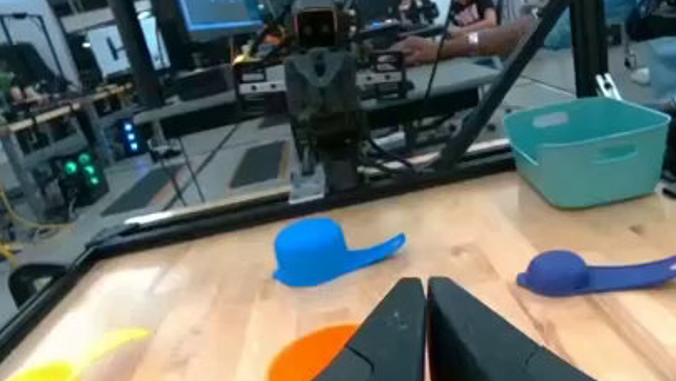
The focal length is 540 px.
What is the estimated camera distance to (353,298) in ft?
1.65

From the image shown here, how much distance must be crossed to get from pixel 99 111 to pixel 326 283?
5671mm

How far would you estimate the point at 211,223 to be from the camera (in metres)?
0.77

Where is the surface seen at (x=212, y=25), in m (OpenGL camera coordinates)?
(-0.274, 0.362, -1.233)

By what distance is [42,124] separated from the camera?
15.813 ft

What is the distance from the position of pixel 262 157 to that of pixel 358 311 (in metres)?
4.01

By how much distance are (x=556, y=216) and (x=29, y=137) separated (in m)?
5.13

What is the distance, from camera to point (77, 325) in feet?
1.92

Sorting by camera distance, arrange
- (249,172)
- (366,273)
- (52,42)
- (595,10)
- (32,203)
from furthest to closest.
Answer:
(52,42)
(32,203)
(249,172)
(595,10)
(366,273)

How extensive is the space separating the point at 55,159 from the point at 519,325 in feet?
16.58

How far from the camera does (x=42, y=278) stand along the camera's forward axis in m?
0.69

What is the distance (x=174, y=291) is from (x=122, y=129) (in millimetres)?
5535

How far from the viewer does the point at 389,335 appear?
0.257 feet

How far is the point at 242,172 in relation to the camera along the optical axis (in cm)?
411.5

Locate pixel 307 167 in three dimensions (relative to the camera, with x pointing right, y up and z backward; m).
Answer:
(-0.043, 0.033, -0.816)

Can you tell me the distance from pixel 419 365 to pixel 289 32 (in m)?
0.59

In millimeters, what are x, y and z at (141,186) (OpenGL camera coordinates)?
(-1711, 30, -4851)

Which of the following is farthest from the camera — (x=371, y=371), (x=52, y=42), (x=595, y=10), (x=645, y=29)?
(x=52, y=42)

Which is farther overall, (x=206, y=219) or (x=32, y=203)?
(x=32, y=203)

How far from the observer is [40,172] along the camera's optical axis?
15.430 feet

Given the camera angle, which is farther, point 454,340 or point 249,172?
point 249,172

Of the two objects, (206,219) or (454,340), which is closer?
(454,340)

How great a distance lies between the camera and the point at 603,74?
702mm
